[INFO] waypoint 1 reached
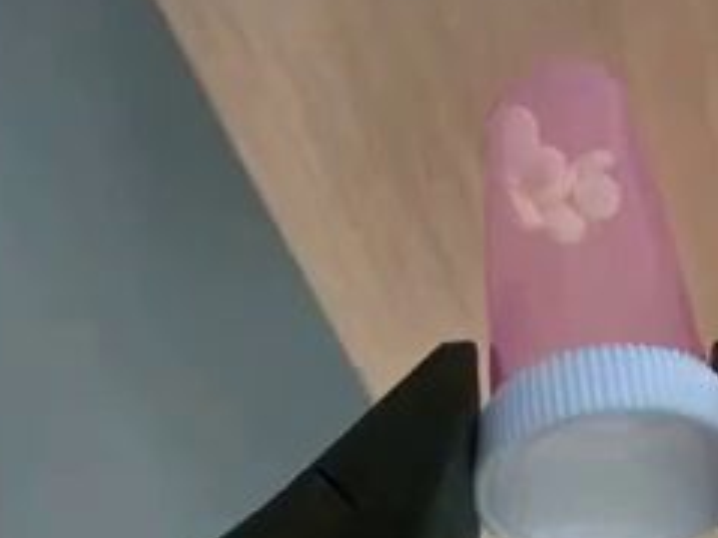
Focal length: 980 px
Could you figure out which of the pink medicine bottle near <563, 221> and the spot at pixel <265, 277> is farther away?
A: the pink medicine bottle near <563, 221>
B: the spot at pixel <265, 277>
B
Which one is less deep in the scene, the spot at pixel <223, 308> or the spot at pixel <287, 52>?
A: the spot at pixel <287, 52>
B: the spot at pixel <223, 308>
A
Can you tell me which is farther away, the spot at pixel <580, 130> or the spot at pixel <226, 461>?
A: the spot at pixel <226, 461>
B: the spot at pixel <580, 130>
A
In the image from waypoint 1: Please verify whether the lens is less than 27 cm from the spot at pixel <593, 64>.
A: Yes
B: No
A
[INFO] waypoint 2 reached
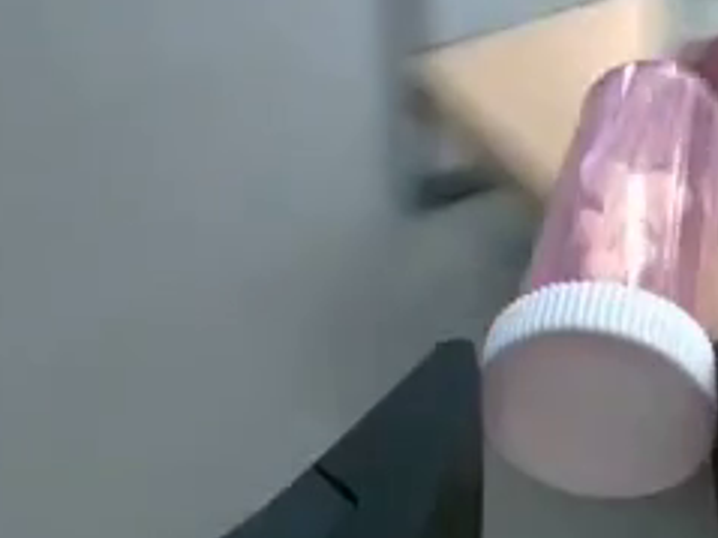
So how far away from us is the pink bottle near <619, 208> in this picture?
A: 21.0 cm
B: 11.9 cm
B
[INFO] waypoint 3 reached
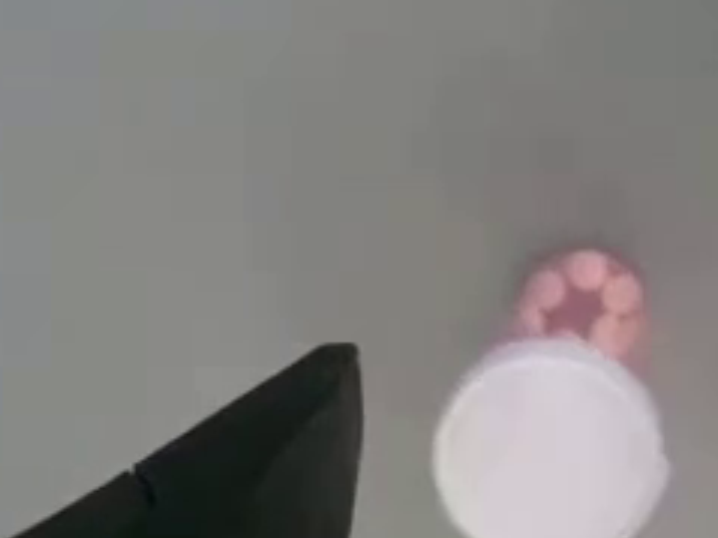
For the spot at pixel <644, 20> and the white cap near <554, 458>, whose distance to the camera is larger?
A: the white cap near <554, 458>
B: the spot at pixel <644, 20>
B
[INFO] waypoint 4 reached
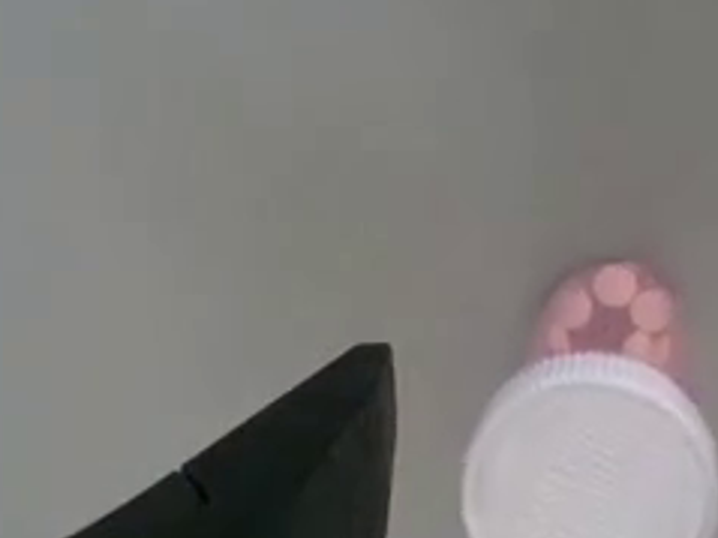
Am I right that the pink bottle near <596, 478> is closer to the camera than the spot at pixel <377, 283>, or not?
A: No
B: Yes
B
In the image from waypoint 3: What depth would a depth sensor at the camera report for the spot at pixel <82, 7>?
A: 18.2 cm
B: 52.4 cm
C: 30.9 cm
A
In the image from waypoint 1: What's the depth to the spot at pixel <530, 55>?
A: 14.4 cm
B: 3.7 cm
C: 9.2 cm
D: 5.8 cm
A
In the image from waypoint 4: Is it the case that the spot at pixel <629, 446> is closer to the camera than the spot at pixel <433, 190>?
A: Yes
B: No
A
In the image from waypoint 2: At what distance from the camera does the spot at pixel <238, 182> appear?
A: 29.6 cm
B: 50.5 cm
A
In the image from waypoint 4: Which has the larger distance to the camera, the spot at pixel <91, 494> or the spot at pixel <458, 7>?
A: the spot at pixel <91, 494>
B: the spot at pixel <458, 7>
A
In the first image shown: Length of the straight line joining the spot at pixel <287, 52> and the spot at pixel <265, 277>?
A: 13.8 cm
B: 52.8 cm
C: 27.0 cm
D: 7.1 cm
D
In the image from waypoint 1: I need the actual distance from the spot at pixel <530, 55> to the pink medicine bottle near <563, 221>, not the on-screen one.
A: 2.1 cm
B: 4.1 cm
B
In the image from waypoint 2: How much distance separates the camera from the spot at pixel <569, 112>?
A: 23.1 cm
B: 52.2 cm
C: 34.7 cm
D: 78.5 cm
A
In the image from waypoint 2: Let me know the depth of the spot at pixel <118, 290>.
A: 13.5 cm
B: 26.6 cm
B
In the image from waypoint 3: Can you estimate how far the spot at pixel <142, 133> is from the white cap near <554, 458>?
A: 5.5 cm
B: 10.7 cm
B
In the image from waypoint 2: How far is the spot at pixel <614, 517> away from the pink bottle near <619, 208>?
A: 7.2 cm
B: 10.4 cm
B
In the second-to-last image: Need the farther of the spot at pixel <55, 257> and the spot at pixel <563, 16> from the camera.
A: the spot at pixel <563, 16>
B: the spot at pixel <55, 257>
B
